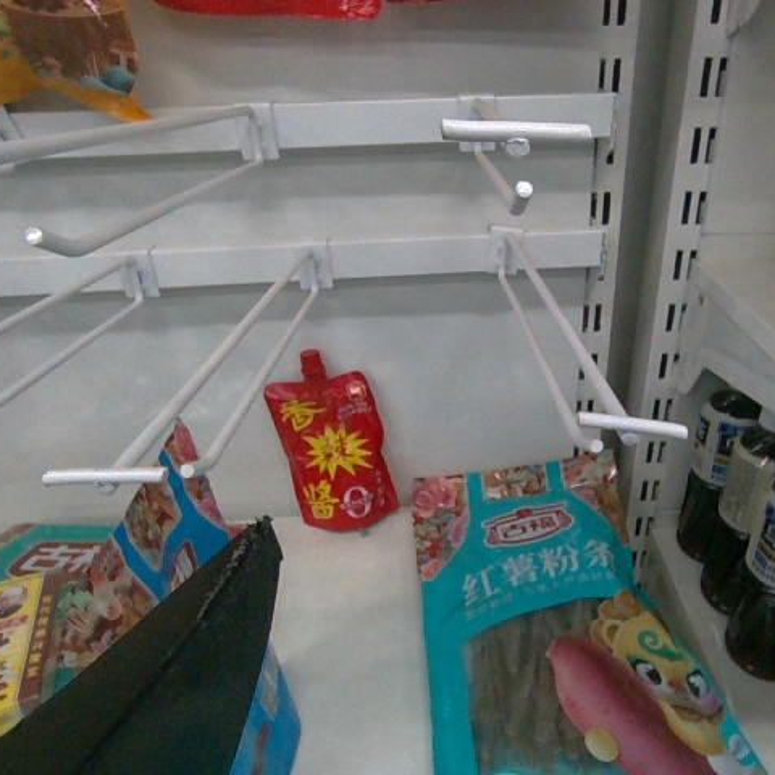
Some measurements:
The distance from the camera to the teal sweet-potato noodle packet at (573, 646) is 44 cm.
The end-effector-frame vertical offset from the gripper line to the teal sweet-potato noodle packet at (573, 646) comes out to 30 cm down.
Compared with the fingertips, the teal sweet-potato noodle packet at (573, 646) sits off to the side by 5 cm to the right.
